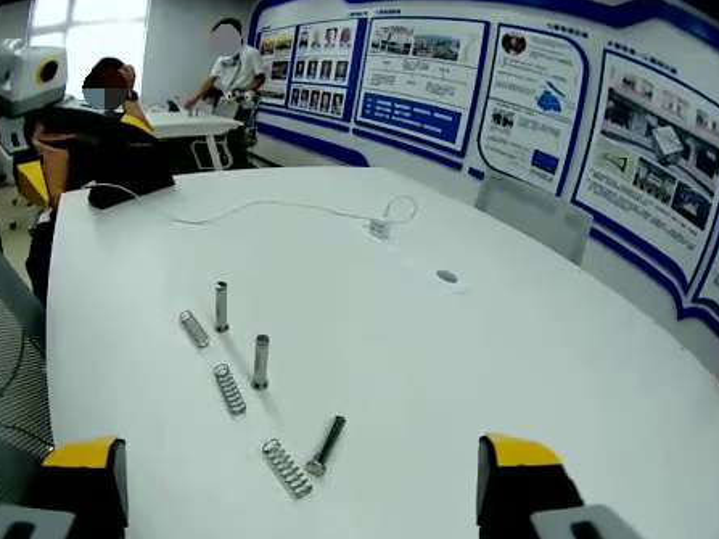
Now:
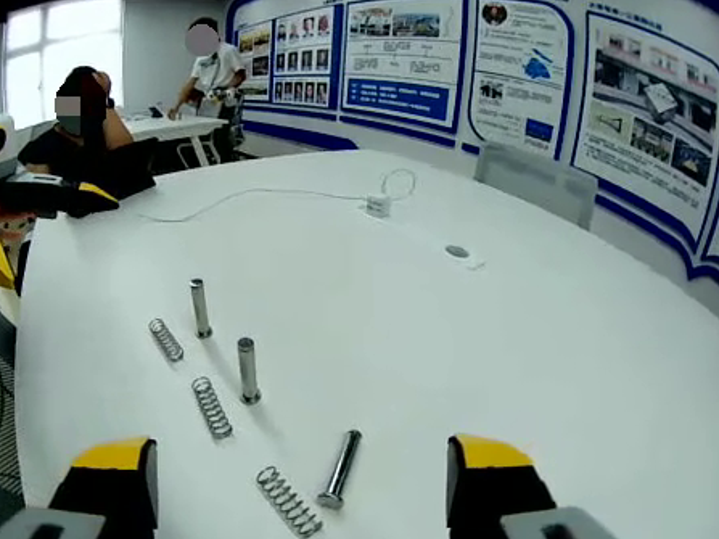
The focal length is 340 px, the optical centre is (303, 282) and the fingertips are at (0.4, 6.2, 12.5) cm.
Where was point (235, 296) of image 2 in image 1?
[250, 298]
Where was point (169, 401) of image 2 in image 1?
[193, 382]
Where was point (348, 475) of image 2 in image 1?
[332, 450]
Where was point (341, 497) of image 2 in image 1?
[325, 466]
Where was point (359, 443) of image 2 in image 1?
[343, 426]
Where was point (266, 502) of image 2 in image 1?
[268, 468]
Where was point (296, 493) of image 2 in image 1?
[293, 461]
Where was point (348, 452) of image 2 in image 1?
[333, 432]
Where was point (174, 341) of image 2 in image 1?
[202, 331]
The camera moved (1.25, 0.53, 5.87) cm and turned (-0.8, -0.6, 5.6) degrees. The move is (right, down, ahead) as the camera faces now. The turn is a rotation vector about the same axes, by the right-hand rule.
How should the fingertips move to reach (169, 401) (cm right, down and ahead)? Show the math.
In image 1: (193, 382)
Lens distortion: too large to triangulate
Estimated depth ≈ 24.1 cm
Right of the camera ≈ -10.6 cm
Down from the camera ≈ 9.4 cm
Offset = (right, down, depth) - fingertips = (-10.6, 9.4, 24.1) - (0.4, 6.2, 12.5) = (-11.0, 3.2, 11.6) cm
If I closed now, would that point be between the fingertips? no
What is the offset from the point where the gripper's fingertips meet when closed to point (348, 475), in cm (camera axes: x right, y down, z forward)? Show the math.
In image 1: (332, 450)
Lens distortion: too large to triangulate
Estimated depth ≈ 19.5 cm
Right of the camera ≈ 2.9 cm
Down from the camera ≈ 12.6 cm
Offset = (right, down, depth) - fingertips = (2.9, 12.6, 19.5) - (0.4, 6.2, 12.5) = (2.5, 6.4, 7.0) cm
If I closed now, would that point be between the fingertips? no
